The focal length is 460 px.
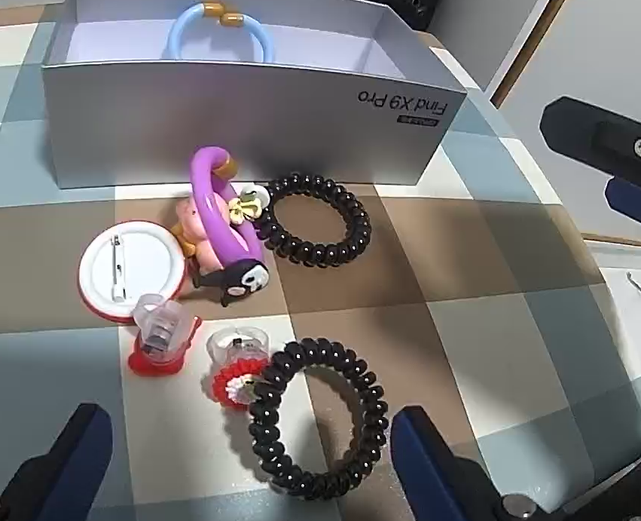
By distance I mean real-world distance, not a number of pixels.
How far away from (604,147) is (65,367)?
182 mm

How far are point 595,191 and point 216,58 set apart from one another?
2.393 feet

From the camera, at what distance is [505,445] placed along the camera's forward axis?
168 millimetres

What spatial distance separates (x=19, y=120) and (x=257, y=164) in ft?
0.421

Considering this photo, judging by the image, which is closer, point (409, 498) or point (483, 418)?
point (409, 498)

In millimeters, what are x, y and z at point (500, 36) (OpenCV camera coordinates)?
(208, -249, 448)

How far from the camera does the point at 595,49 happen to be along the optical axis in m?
0.448

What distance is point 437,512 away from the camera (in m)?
0.079

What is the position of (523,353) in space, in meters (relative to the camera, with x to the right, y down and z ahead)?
(0.096, 0.041, 0.200)

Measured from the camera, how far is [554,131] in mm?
129

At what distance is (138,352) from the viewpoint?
0.475 feet

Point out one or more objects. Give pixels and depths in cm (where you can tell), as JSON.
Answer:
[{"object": "blue bracelet", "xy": [219, 25]}, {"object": "grey open box", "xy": [249, 115], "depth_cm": 18.0}, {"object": "white round badge", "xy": [132, 274], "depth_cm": 15.8}, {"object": "black coil ring", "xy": [317, 232]}, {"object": "purple bracelet", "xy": [212, 206]}]

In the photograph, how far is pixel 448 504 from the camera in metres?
0.075

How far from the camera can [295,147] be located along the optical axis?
7.94 inches

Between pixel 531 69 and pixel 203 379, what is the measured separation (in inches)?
19.83

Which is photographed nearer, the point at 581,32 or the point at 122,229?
the point at 122,229

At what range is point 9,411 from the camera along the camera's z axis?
0.118 m

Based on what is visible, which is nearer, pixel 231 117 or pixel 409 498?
pixel 409 498
